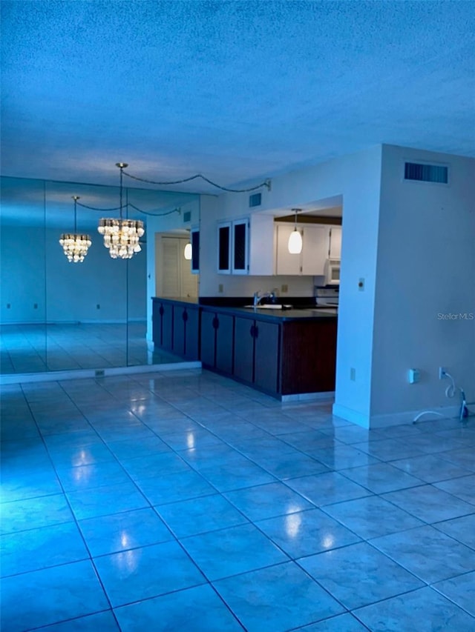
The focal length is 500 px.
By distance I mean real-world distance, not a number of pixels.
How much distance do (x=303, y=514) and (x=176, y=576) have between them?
872mm

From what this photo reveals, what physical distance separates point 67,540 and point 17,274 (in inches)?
177

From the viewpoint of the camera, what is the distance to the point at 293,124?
3697 mm

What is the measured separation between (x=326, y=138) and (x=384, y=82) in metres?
1.23

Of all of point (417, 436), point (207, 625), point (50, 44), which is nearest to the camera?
point (207, 625)

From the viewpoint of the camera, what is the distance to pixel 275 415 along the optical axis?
4.79m

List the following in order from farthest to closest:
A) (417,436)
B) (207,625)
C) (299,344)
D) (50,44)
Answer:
(299,344), (417,436), (50,44), (207,625)

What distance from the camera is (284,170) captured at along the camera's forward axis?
5.42 metres

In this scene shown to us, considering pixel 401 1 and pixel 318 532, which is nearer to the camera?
pixel 401 1

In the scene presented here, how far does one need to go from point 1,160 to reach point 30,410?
102 inches

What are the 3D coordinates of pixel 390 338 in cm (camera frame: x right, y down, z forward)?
(136, 20, 446)

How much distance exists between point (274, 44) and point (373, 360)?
9.23 ft

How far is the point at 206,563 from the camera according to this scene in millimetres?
2305

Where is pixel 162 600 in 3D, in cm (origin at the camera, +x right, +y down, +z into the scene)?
(-30, 115, 203)

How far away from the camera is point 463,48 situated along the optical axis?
7.94ft

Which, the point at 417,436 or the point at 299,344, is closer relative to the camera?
the point at 417,436

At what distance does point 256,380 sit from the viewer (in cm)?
575

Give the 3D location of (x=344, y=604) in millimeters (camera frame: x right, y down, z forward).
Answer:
(434, 1169, 2033)

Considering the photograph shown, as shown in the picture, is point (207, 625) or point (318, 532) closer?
point (207, 625)

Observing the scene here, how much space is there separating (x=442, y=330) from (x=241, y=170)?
2.63 m

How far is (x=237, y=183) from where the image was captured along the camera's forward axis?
20.5ft

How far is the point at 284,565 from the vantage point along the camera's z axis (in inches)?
90.4

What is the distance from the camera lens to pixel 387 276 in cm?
438
